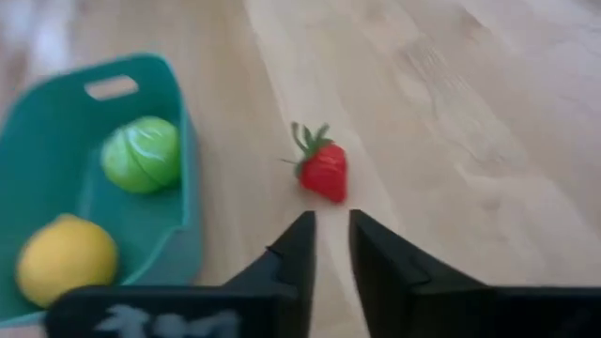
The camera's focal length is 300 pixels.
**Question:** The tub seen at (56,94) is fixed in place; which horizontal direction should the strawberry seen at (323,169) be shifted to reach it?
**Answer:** Left.

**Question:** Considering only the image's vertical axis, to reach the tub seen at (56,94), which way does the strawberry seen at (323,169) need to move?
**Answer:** Up.

